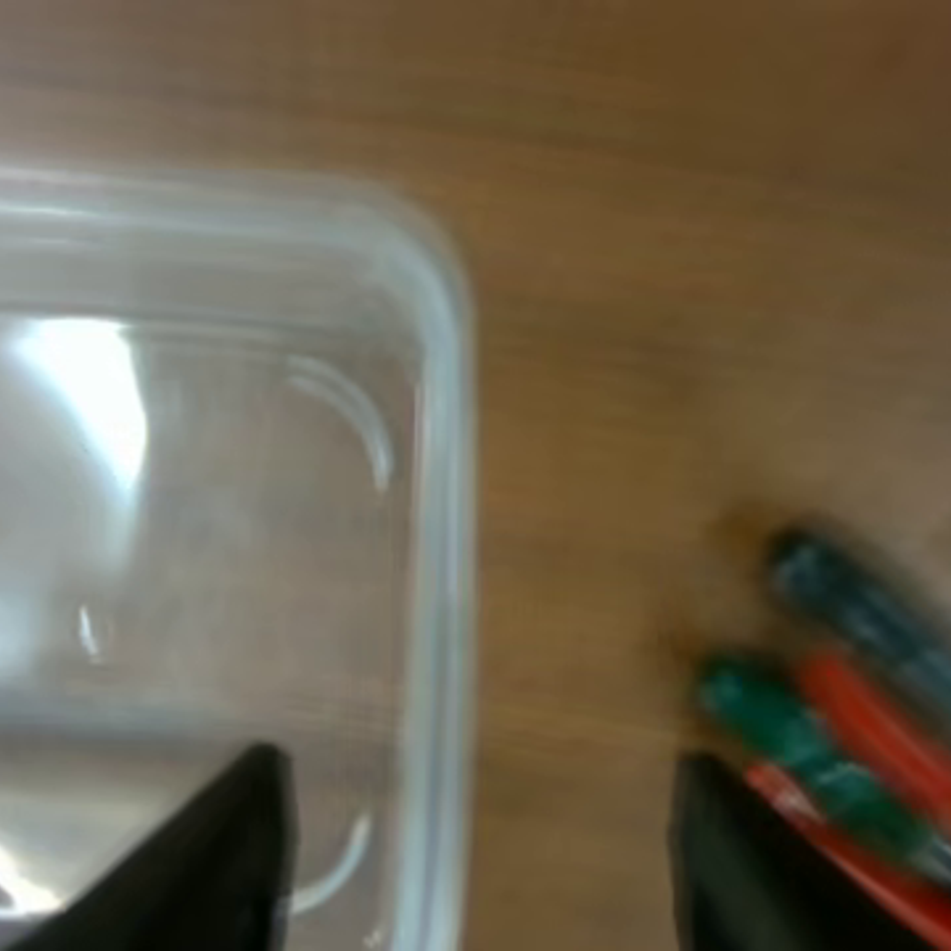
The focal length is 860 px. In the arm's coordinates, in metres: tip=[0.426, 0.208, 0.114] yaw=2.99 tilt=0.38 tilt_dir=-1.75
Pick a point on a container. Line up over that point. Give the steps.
Container: pixel (56, 405)
Spot straight below the gripper: (477, 584)
Gap right in the picture ~ -0.108 m
Gap up in the picture ~ 0.045 m
Picture right, in the arm's axes = (cos(yaw), sin(yaw)) = (cos(2.99), sin(2.99)) = (-0.989, 0.151)
Picture up, in the arm's axes = (-sin(yaw), cos(yaw)) = (-0.151, -0.989)
Move = gap right * picture right + gap up * picture up = -0.108 * (-0.989, 0.151) + 0.045 * (-0.151, -0.989) = (0.100, -0.061) m
Target = tip + move = (0.426, 0.208) + (0.100, -0.061) = (0.526, 0.147) m
Length of the move = sqrt(0.100**2 + (-0.061)**2) = 0.117 m
Lined up to begin with (within 0.02 m)? 0.117 >= 0.02, so no
